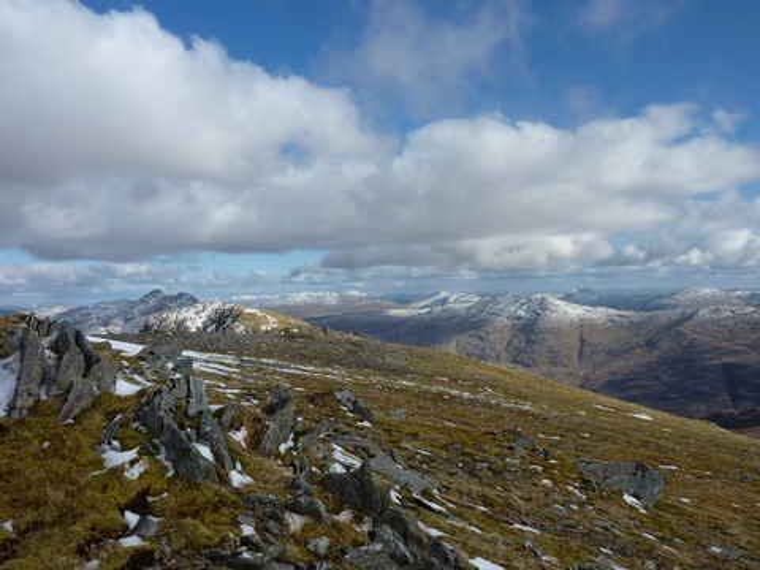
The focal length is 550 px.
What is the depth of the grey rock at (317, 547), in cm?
395.0
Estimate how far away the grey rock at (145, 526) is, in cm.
385.0
